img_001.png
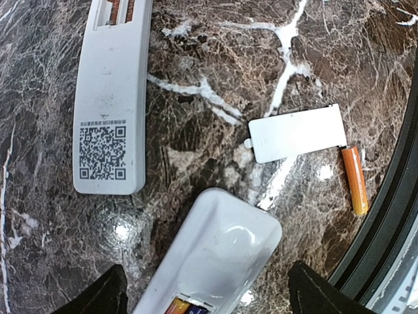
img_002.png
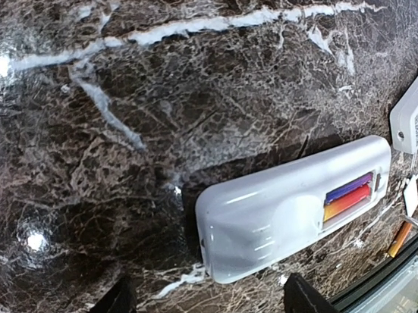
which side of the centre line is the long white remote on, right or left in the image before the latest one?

Left.

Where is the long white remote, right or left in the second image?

Right.

